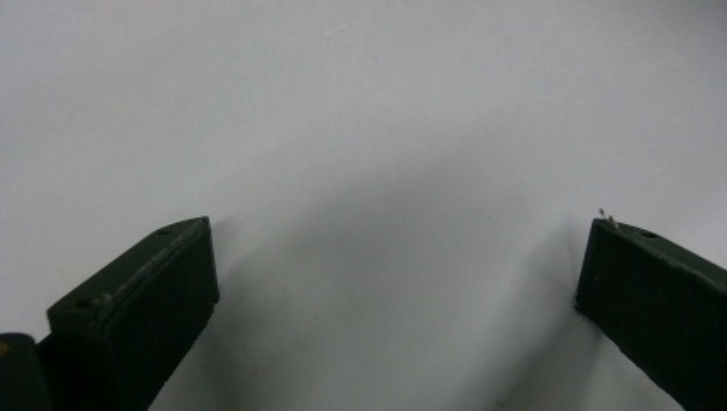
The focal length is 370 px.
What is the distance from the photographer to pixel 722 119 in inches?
4.94

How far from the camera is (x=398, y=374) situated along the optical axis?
9.2 cm

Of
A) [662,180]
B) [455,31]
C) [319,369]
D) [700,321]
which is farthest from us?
[455,31]

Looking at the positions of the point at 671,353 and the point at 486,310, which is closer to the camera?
the point at 671,353

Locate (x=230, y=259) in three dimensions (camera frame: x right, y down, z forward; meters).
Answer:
(-0.037, 0.016, 0.105)

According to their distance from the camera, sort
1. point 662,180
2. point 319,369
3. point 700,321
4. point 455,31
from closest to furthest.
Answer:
point 700,321
point 319,369
point 662,180
point 455,31

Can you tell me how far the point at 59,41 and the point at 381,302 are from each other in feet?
0.516

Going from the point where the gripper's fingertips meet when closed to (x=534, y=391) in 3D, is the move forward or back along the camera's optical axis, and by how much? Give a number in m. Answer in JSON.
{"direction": "back", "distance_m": 0.022}

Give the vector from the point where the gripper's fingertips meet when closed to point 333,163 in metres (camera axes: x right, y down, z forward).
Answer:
(-0.020, -0.020, 0.006)

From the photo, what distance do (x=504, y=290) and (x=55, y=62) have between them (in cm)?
17.6

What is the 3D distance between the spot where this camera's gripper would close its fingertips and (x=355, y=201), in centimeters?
1.5

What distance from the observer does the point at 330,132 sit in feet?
0.407

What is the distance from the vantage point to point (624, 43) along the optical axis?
142mm

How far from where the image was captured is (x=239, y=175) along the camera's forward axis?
0.383ft

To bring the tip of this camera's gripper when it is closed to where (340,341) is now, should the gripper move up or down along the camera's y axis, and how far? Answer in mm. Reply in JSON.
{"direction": "down", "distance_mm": 29}

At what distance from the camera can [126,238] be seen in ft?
0.353

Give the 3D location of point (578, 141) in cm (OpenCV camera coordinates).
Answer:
(7.2, -2.1, 12.2)

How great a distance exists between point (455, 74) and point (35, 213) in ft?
0.471

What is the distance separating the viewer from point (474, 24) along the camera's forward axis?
0.146 m

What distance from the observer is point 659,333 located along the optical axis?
0.226 feet

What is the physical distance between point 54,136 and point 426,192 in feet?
0.409

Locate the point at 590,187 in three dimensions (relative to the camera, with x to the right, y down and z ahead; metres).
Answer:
(0.071, -0.005, 0.115)

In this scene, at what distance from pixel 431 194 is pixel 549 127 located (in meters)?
0.049

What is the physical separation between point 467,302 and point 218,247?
0.072 metres

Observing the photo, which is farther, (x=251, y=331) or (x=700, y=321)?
(x=251, y=331)

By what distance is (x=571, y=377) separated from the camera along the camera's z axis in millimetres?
92

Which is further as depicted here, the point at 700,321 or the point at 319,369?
the point at 319,369
